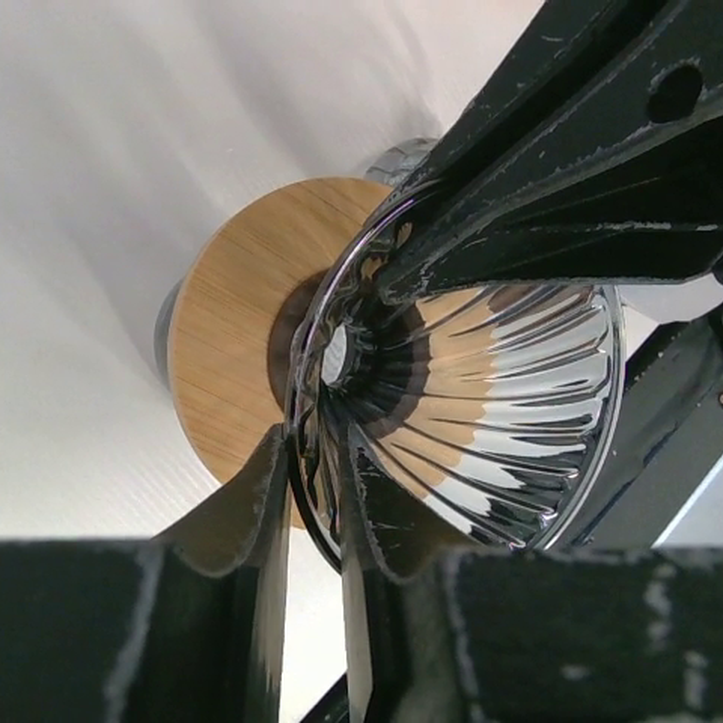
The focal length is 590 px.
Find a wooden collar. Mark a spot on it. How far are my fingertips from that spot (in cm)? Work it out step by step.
Where the fingertips would meet: pixel (315, 436), depth ≈ 14.9 cm
Wooden collar: pixel (231, 339), depth ≈ 18.4 cm
Ahead = object depth - fingertip depth = 18.4 - 14.9 = 3.5 cm
Right of the fingertips ≈ -2.7 cm
Down from the fingertips ≈ -2.6 cm
Straight-line distance = sqrt(ahead^2 + right^2 + down^2) = sqrt(3.5^2 + (-2.7)^2 + (-2.6)^2) = 5.1 cm
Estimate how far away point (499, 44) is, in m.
0.393
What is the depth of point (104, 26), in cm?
29.3
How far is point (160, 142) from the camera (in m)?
0.306
